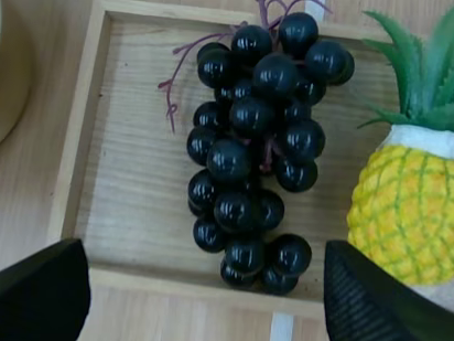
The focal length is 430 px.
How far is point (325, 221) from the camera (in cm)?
24.3
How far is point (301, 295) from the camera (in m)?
0.23
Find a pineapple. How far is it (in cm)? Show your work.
Location: (411, 219)
Endpoints: (424, 284), (448, 10)
Span in the image = √((448 − 424)² + (284 − 10)²) = 275 px
Real span ≈ 12.1 cm
Distance from the camera = focal length × real span / span in the image = 430 × 12.1 / 275 = 18.9 cm
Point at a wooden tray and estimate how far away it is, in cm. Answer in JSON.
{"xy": [125, 172], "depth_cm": 25.1}
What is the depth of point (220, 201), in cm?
19.7
